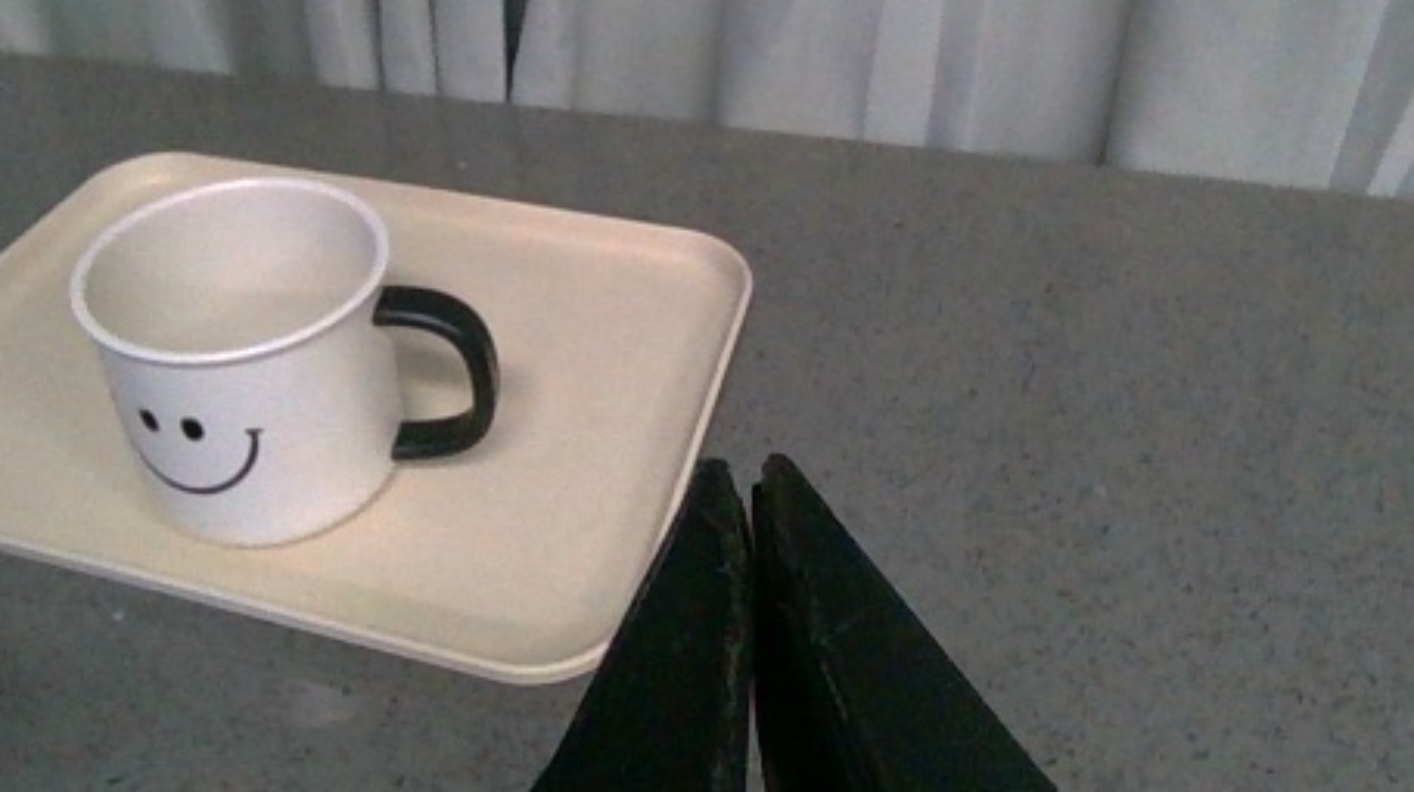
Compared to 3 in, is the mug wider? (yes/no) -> yes
